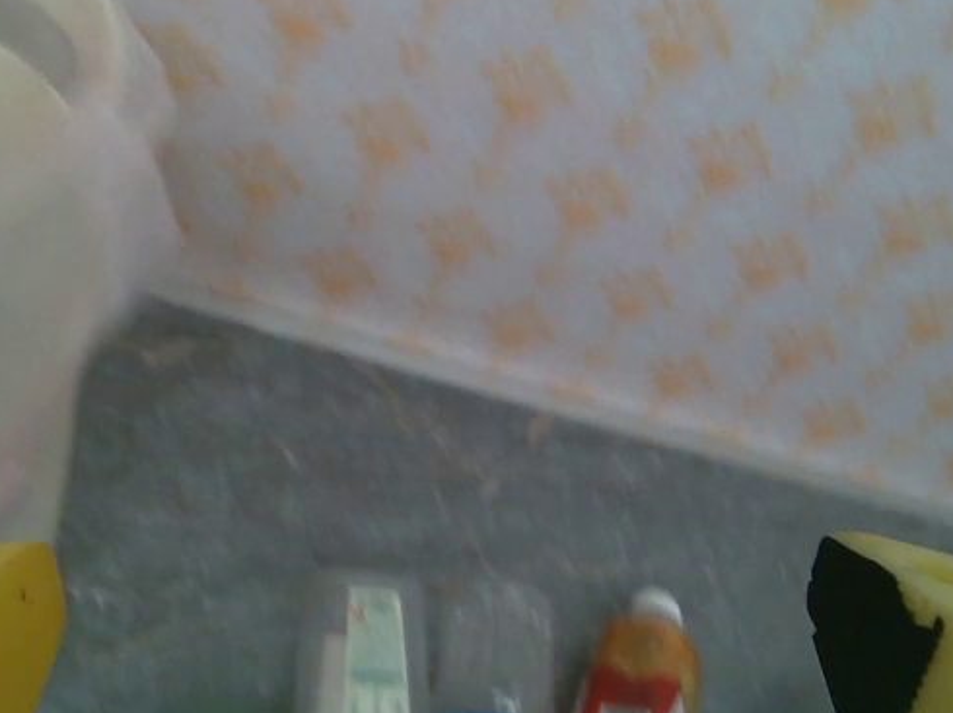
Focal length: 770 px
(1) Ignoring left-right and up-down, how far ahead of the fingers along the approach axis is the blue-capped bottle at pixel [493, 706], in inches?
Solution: Still 6.6 inches.
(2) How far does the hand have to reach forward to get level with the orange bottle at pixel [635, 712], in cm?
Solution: About 17.9 centimeters.
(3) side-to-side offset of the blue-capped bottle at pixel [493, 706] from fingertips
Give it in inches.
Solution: Roughly 1.2 inches to the right.
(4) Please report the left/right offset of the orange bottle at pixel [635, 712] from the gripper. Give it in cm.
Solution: 10.1 centimeters to the right or so.
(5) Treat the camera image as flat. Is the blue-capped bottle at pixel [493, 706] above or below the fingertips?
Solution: In the camera image, the blue-capped bottle at pixel [493, 706] is below the fingertips.
